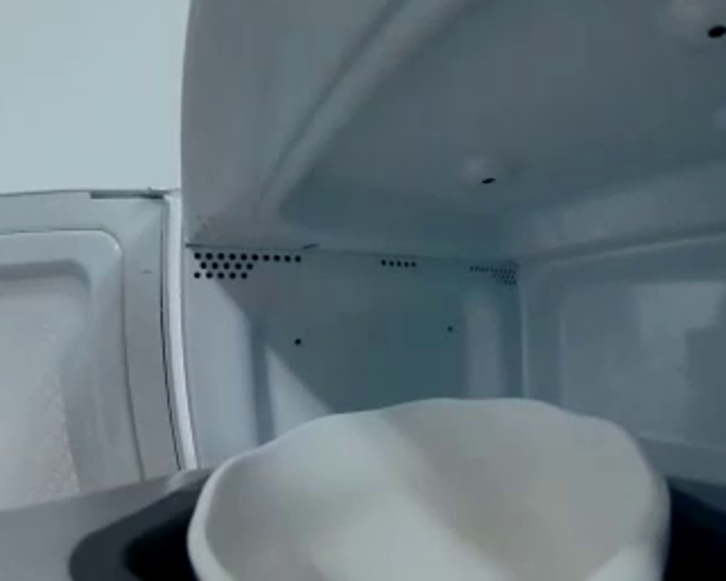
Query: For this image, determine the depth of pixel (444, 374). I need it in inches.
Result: 10.7 inches
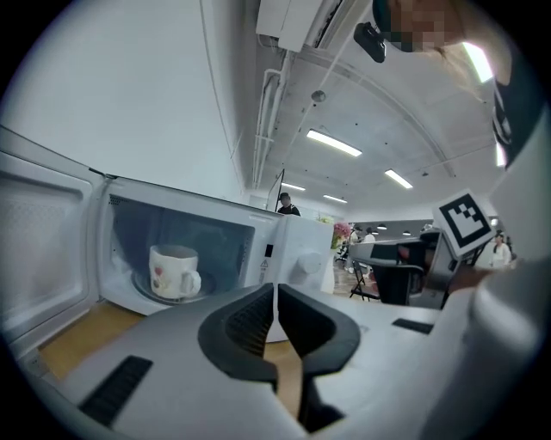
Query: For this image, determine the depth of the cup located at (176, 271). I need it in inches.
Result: 7.5 inches
